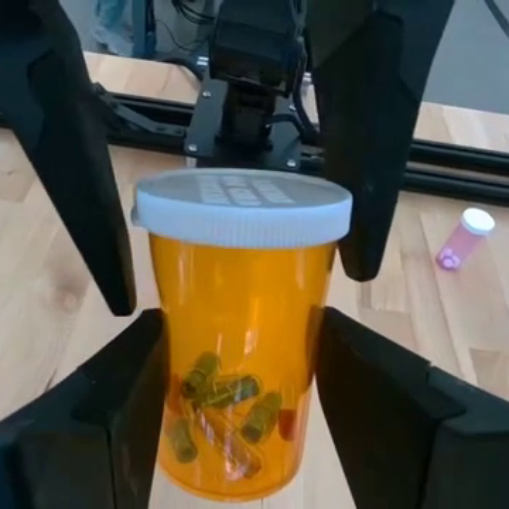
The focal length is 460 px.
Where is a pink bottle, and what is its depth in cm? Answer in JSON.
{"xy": [477, 221], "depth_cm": 39.8}
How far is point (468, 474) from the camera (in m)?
0.057
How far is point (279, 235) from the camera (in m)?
0.079
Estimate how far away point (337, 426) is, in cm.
9.7
